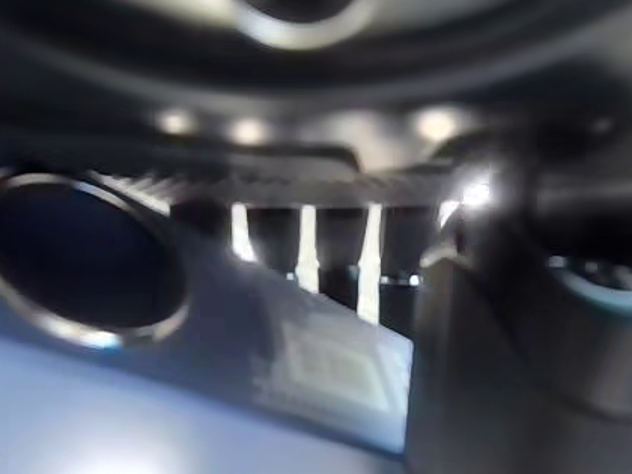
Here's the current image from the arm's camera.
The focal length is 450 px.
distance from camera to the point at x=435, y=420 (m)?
0.06 m
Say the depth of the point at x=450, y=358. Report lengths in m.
0.06 m
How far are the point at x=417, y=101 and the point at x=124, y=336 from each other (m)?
0.04 m
